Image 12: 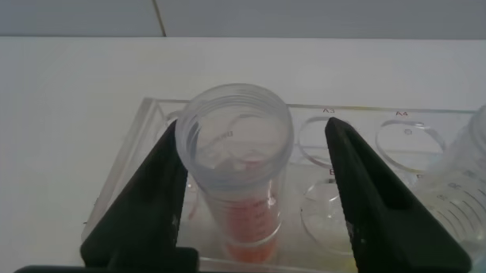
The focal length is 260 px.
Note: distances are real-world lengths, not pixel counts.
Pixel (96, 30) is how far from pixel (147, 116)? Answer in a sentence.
The real-world distance between pixel (147, 116) and pixel (96, 30) is approximately 16.1cm.
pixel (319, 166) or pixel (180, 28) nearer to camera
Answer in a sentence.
The nearer to the camera, of pixel (319, 166) and pixel (180, 28), is pixel (319, 166).
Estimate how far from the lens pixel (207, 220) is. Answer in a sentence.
By my estimate, pixel (207, 220) is 18.1cm from the camera.
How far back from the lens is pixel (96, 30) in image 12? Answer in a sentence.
Measured from the camera, pixel (96, 30) in image 12 is 31.1cm away.
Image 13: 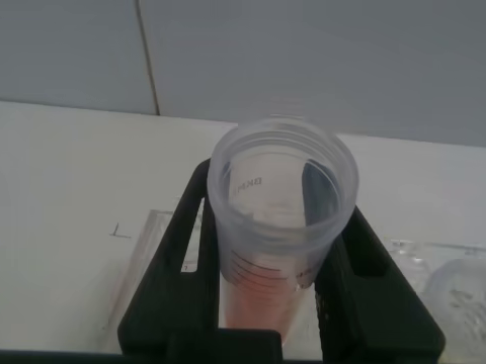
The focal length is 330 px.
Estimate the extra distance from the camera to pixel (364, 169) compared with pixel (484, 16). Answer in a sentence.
The depth of pixel (364, 169) exceeds that of pixel (484, 16) by 6.6cm.
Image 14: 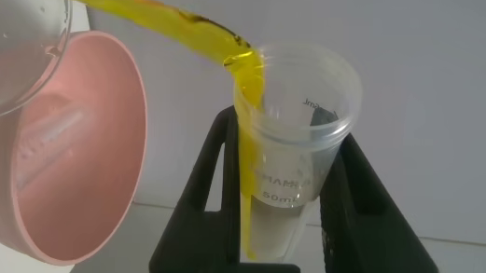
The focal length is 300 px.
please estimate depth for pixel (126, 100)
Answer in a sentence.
Pixel (126, 100) lies at roughly 26.2cm from the camera.
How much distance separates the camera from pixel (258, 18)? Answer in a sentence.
The scene depth at pixel (258, 18) is 27.8cm.
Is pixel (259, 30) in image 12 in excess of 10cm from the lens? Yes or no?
Yes
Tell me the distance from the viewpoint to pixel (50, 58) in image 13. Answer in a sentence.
The depth of pixel (50, 58) in image 13 is 31.6cm.
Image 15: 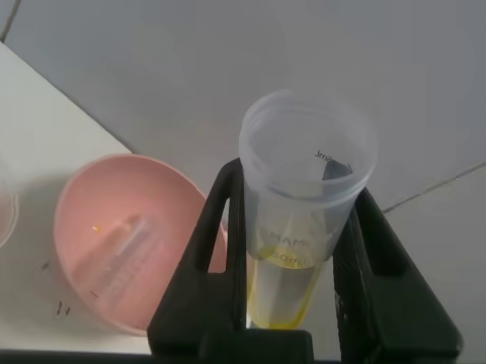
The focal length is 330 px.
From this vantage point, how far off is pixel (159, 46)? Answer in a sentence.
The scene depth at pixel (159, 46) is 30.6cm.
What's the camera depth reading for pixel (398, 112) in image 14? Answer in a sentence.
The distance from the camera to pixel (398, 112) in image 14 comes out to 31.3cm.
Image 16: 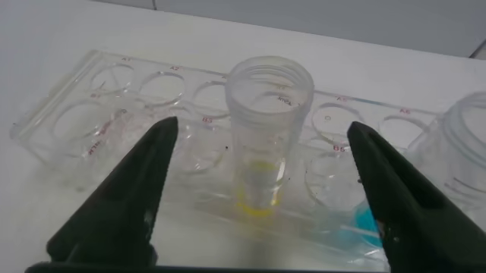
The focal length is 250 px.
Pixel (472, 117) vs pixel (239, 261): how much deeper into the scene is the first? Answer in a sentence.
Measured from the camera, pixel (472, 117) sits behind pixel (239, 261) by 7.7cm.
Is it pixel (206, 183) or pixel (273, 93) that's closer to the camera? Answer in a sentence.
Depth-wise, of pixel (206, 183) and pixel (273, 93), the nearer is pixel (206, 183).
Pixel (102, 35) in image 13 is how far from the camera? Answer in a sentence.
The estimated depth of pixel (102, 35) in image 13 from the camera is 29.5cm.
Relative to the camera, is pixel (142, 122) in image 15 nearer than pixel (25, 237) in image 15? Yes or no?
No
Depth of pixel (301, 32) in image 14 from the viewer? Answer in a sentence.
The image puts pixel (301, 32) in image 14 at a depth of 28.1cm.
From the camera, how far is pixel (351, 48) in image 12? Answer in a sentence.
In camera coordinates, pixel (351, 48) in image 12 has a depth of 29.0cm.
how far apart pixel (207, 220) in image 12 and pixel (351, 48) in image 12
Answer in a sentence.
A string stretched from pixel (207, 220) in image 12 to pixel (351, 48) in image 12 would measure 24.2cm.
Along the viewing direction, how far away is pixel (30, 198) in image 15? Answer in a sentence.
From where the picture was taken, pixel (30, 198) in image 15 is about 28.3cm away.
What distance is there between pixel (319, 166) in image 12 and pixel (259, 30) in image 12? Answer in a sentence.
Pixel (259, 30) in image 12 lies at a distance from pixel (319, 166) in image 12 of about 17.5cm.
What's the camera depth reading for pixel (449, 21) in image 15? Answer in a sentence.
The depth of pixel (449, 21) in image 15 is 24.8cm.
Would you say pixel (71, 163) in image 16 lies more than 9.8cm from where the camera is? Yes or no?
Yes
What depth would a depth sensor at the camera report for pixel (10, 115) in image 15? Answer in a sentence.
By my estimate, pixel (10, 115) in image 15 is 30.5cm from the camera.
